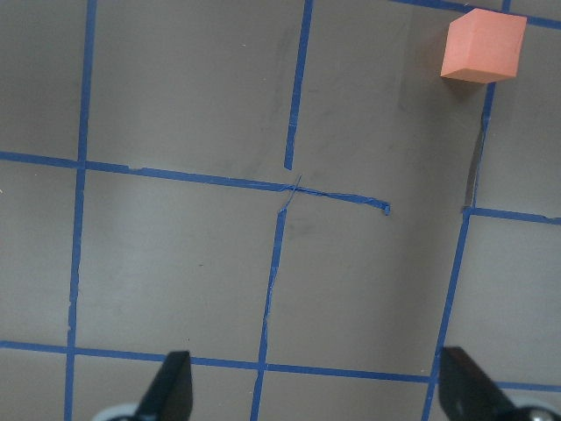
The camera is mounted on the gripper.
The gripper's remaining advance to be level with the orange block is 295 mm.
Horizontally, the orange block is offset from the gripper to the right.
In gripper coordinates, the vertical delta from the gripper's pointing axis to the orange block is 207 mm up.
